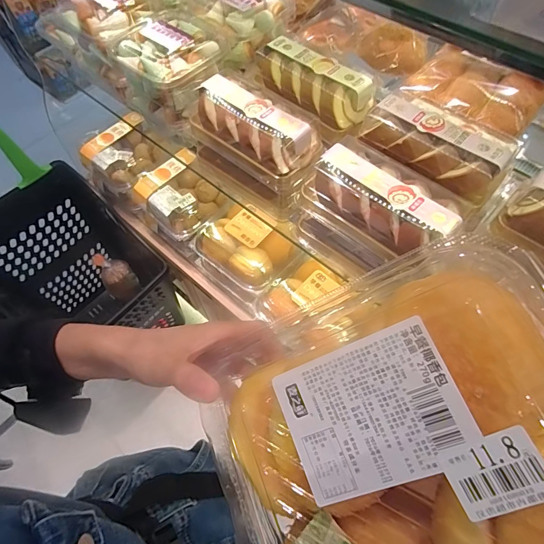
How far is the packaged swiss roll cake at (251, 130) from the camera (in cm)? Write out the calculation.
Edge pixels: (198, 87), (314, 157)
Real span ≈ 19.5 cm
Span in the image = √((314 - 198)² + (157 - 87)²) = 135 px
Focal length ≈ 360 px
Depth = focal length · real span / span in the image = 360 · 19.5 / 135 = 52.0 cm
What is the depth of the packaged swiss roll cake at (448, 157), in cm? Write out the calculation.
Edge pixels: (377, 105), (503, 179)
Real span ≈ 19.6 cm
Span in the image = √((503 - 377)² + (179 - 105)²) = 146 px
Depth = focal length · real span / span in the image = 360 · 19.6 / 146 = 48.3 cm
